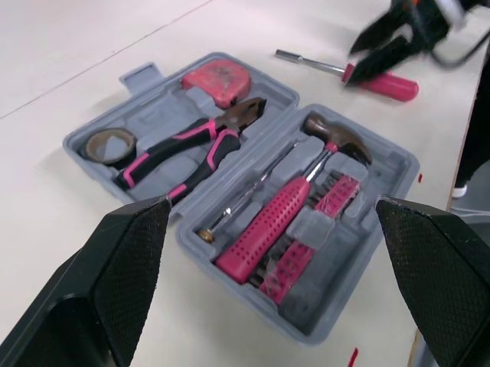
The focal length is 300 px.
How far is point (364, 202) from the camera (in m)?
0.247
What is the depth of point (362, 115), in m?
0.332
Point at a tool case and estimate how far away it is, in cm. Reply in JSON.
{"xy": [161, 108], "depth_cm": 29.3}
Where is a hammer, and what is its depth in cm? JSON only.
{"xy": [240, 259], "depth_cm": 20.2}
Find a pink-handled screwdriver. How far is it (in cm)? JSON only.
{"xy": [402, 89], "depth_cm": 34.2}
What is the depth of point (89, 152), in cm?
24.9
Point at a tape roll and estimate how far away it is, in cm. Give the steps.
Position in the image: (111, 147)
Opposite edges: (88, 138), (135, 153)
Apparent size = √((135 - 88)² + (153 - 138)²) = 49 px
Real size ≈ 4.3 cm
Distance from the camera = focal length · real size / apparent size = 300 · 4.3 / 49 = 26.3 cm
